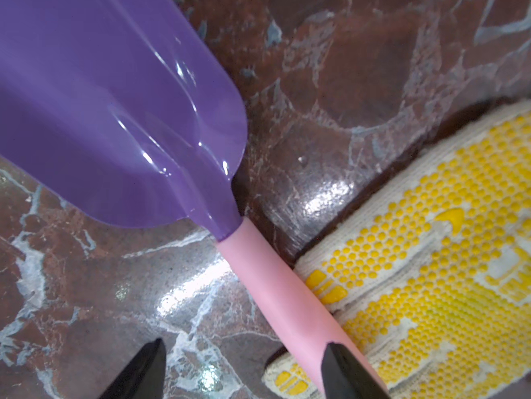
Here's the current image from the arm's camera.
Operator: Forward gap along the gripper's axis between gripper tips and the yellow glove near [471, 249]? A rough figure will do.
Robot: 3 centimeters
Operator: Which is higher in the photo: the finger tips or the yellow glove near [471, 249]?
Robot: the yellow glove near [471, 249]
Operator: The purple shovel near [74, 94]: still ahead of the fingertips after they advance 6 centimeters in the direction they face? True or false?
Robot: false
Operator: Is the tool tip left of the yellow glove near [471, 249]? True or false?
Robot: true
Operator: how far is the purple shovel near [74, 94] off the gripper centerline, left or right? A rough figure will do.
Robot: left by 5 centimeters
